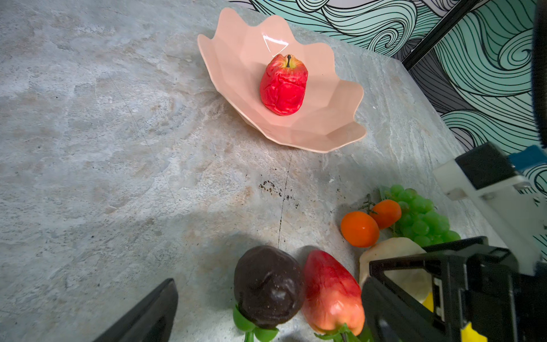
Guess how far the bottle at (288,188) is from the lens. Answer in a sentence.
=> This photo doesn't show any bottle.
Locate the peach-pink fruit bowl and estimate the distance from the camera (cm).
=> (325,127), 30.4 centimeters
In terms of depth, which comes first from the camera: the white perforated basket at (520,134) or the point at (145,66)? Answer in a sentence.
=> I don't see any white perforated basket in this image.
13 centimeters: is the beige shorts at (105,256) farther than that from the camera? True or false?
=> This photo doesn't show any beige shorts.
